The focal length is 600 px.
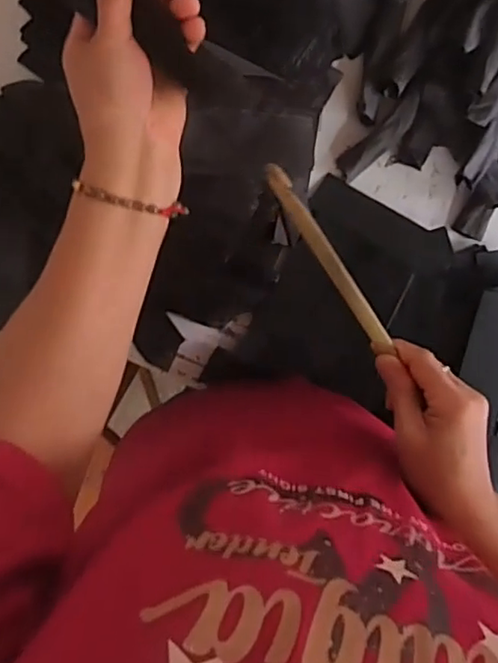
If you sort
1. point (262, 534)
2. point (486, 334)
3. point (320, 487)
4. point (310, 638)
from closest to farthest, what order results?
point (310, 638)
point (262, 534)
point (320, 487)
point (486, 334)

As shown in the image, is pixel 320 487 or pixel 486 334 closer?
pixel 320 487

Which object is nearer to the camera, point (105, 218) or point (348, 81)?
point (105, 218)

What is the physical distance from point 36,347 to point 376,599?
8.84 inches

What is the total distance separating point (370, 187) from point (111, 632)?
1.715ft

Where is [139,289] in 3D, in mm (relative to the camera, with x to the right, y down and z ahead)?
(-69, -30, 388)

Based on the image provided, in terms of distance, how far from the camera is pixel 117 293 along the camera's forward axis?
374mm

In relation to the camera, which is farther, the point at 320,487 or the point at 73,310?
the point at 320,487

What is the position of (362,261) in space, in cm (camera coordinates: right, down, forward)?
(12.4, -7.9, 64.0)

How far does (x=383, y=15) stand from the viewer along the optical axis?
0.60 metres

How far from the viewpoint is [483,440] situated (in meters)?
0.45

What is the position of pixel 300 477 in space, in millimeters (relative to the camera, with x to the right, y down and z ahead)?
(35, 88, 412)

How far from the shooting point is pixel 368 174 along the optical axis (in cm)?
65.9

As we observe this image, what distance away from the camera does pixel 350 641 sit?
0.930 ft

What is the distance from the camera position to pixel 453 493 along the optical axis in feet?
1.43

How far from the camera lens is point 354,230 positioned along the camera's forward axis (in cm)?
64.0

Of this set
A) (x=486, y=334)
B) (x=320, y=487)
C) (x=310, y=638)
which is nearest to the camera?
(x=310, y=638)

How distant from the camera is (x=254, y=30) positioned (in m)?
0.52

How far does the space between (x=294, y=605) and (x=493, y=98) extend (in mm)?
517

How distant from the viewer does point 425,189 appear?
0.66m

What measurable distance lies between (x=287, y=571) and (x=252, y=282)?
379 mm

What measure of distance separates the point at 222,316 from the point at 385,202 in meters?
0.23

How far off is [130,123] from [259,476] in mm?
229
